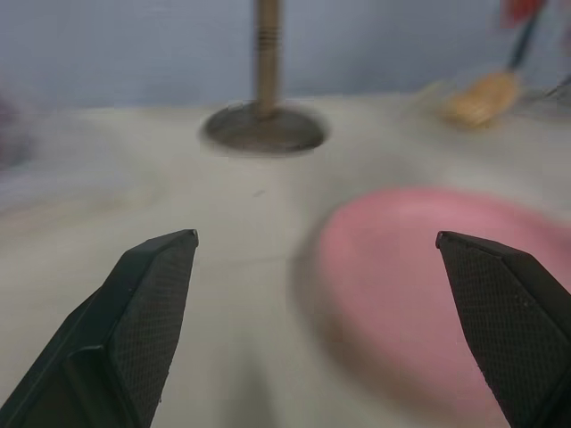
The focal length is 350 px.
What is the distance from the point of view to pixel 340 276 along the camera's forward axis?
0.227m

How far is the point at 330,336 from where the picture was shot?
0.650 ft

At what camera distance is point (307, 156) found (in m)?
0.404

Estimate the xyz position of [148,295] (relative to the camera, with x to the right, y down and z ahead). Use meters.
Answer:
(-0.027, 0.016, 0.069)

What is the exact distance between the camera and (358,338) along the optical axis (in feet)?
0.609

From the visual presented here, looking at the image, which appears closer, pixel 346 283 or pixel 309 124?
pixel 346 283

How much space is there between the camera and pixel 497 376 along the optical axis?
0.074 metres

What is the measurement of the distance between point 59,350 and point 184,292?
0.036 metres

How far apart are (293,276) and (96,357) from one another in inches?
7.36

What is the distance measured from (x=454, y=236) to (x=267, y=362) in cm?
12.8

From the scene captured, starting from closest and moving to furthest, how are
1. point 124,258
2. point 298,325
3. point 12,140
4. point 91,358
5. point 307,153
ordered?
point 91,358
point 124,258
point 298,325
point 12,140
point 307,153

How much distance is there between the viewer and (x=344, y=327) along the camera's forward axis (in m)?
0.195

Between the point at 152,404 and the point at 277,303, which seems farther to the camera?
the point at 277,303

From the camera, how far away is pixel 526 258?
2.99 inches

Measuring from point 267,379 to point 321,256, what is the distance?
0.288 ft

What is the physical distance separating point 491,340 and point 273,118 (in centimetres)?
41.9

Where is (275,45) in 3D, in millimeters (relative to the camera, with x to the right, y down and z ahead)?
(-12, -208, 426)

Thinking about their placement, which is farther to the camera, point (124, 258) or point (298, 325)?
point (298, 325)

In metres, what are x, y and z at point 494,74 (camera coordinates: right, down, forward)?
(0.320, -0.216, 0.530)

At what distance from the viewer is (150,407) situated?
0.068m

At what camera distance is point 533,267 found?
73 mm

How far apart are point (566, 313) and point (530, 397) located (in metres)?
0.017

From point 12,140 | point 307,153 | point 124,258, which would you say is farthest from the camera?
point 307,153
